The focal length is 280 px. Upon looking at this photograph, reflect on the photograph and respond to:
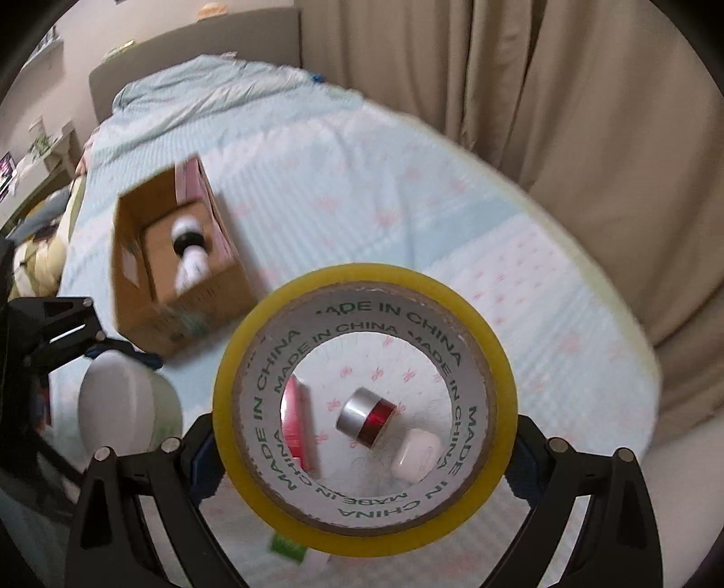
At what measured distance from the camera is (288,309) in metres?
0.082

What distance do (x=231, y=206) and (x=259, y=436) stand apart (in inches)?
18.67

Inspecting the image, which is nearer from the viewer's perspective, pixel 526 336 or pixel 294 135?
pixel 526 336

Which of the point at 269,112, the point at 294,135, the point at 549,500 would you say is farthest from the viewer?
the point at 269,112

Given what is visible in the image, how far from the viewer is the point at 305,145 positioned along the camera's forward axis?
55.6cm

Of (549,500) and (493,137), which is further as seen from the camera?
(493,137)

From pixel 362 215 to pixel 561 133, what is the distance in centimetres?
50.1

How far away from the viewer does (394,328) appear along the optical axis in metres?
0.091

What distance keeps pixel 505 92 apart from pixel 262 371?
0.808 meters

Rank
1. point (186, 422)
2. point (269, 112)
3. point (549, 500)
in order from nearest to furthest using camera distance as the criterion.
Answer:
point (549, 500) < point (186, 422) < point (269, 112)

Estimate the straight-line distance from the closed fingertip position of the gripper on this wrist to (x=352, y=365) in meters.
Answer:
0.185

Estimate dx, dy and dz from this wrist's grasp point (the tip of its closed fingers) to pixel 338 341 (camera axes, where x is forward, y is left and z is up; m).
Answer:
(0.196, 0.029, -0.003)

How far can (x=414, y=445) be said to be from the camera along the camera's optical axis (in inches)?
9.90

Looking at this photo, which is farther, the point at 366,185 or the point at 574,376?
the point at 366,185

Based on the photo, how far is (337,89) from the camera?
0.824 meters

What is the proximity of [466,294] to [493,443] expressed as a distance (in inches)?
12.66

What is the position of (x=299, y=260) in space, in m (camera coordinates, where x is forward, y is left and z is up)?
(0.383, 0.088, 0.068)

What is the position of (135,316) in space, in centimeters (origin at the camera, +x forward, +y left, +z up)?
(22.6, 24.6, -0.9)

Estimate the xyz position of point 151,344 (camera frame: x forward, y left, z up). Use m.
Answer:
(0.262, 0.254, -0.044)

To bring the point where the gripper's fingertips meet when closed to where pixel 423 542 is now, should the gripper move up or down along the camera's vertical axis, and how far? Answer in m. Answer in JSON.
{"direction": "down", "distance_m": 0.032}

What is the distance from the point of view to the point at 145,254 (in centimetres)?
37.4

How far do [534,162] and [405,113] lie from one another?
45.1 cm

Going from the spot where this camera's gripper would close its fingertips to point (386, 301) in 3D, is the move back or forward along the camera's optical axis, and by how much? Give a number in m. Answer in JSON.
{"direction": "back", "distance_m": 0.045}

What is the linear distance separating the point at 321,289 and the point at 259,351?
2.7cm

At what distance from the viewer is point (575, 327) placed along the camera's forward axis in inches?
13.72

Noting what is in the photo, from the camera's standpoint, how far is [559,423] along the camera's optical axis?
274 mm

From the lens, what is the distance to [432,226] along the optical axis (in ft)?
1.415
